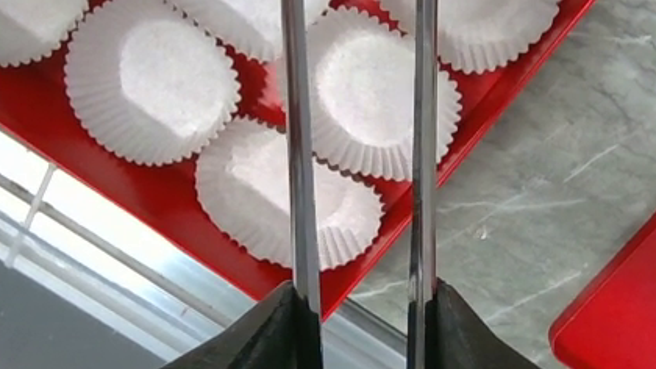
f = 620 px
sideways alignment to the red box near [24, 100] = Left 6.3 inches.
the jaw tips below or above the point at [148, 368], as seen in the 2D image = Above.
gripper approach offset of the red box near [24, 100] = 5.3 inches.
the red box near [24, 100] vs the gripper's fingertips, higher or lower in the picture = Higher.
